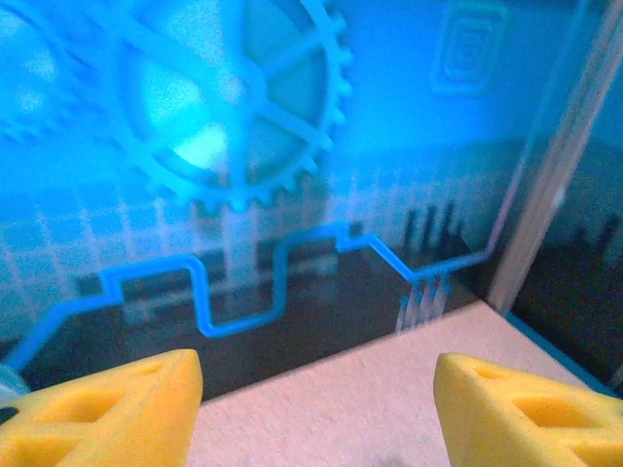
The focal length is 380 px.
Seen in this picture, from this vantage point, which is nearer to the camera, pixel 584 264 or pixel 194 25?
pixel 194 25

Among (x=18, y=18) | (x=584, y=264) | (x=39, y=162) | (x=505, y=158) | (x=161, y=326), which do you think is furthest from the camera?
(x=584, y=264)

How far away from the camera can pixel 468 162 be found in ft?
2.049

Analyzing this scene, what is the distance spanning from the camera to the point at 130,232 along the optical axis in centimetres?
42.7

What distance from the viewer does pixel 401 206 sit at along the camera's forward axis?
0.606 m

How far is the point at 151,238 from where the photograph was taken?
442 mm

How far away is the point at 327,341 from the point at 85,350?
0.386 m

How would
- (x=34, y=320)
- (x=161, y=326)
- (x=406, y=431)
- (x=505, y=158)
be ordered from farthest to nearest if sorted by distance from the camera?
(x=505, y=158) → (x=406, y=431) → (x=161, y=326) → (x=34, y=320)

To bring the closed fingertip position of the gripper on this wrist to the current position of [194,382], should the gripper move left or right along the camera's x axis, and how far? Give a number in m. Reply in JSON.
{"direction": "left", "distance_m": 0.029}

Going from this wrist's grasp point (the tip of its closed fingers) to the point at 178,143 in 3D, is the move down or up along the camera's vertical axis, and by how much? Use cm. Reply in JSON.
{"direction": "up", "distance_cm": 13.0}

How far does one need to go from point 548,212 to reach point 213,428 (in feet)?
2.376

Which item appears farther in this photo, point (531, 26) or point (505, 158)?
point (505, 158)

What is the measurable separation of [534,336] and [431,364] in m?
0.272

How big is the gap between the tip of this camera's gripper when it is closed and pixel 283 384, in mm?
615

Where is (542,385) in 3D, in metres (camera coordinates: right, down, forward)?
(0.044, 0.029, 0.071)

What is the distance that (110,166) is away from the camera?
0.383 m

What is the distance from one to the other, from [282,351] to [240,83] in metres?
0.438

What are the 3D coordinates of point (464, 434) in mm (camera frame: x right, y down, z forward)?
(31, 41, 76)

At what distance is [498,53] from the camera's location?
0.537m

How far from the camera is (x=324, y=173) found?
0.508 m

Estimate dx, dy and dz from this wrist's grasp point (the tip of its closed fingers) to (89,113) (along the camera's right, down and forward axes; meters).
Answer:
(-0.210, -0.147, 0.259)

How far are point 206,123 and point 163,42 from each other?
8.6 centimetres

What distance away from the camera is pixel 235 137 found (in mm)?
429

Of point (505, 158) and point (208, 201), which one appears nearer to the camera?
point (208, 201)

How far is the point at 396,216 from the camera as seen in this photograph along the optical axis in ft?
2.006

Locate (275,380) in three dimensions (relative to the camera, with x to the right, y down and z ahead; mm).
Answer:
(-62, 260, 665)

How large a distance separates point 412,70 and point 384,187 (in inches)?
6.47
